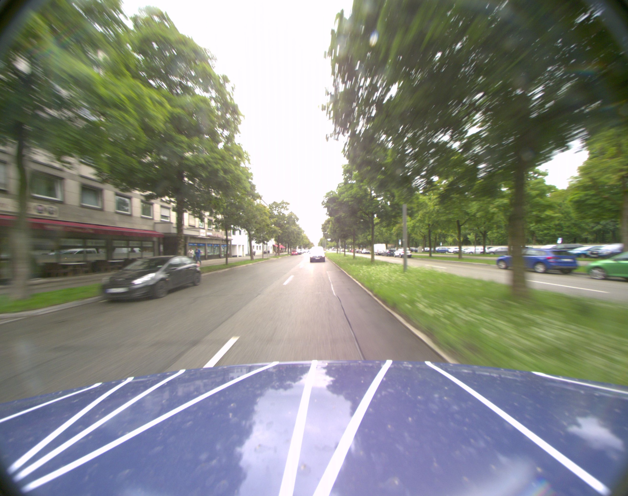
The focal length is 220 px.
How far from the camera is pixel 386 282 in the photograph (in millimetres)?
8424

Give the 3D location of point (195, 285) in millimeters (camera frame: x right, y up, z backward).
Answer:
(-5388, -1591, -9918)

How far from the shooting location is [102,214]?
579 inches

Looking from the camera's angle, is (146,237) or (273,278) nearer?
(273,278)

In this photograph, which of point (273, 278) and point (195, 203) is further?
point (195, 203)

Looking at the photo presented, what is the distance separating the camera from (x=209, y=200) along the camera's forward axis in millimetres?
15905

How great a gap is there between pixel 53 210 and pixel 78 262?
3210mm

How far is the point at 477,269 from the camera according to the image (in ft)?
55.9

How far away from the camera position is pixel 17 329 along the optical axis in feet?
17.7

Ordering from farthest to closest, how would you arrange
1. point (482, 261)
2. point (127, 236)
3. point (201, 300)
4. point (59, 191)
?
point (482, 261) → point (127, 236) → point (59, 191) → point (201, 300)

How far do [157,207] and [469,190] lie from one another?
23244 millimetres

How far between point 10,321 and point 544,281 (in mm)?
19710

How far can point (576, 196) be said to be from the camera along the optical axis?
57.6 ft

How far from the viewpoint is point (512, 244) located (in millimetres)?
4340

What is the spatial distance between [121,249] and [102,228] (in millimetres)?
5828

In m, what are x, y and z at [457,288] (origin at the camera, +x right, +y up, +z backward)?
(4.85, -1.28, -7.50)

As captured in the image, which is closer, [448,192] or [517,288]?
[517,288]

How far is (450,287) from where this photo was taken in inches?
296

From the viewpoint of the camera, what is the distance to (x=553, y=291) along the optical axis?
828cm

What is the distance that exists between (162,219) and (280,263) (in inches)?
480

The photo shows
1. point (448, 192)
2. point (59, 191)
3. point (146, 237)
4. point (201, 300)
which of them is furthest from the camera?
point (146, 237)

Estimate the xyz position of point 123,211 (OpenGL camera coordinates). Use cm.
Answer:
(-1473, 299, -1693)

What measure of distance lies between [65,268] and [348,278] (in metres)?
15.8
